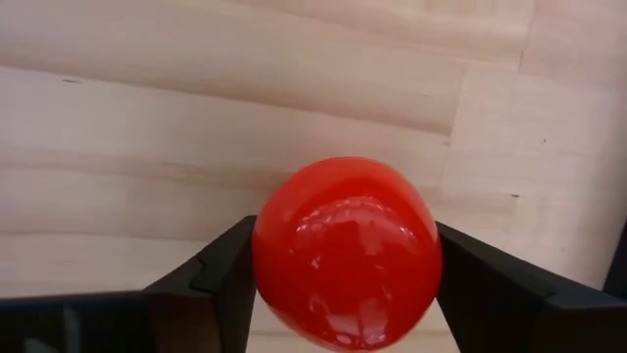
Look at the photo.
(1) How far off is the spot at pixel (256, 64) from whoever took this picture (inches)?
Solution: Somewhere near 4.3in.
(2) the depth at the spot at pixel (455, 286) (inches)?
Solution: I'd estimate 3.5in.
(3) Camera distance of the spot at pixel (208, 29) (inches)?
Solution: Maybe 4.1in.
(4) The spot at pixel (429, 173): less than 10in from camera?
Solution: yes
(5) What's the z-distance of the spot at pixel (33, 93) from the camera (inches)?
Solution: It's 3.9in away.
(6) What's the distance to the spot at pixel (395, 19) from the camera position (inches)?
Solution: Maybe 4.4in.
(7) Tell me how far into the scene the spot at pixel (49, 93) sits, measured from the camera. (Unit: inches)
Solution: About 4.0in from the camera.
(8) Please compute the straight-line distance between the spot at pixel (455, 286) and the spot at pixel (256, 64). (Unit: inches)
Solution: Estimated: 3.7in.
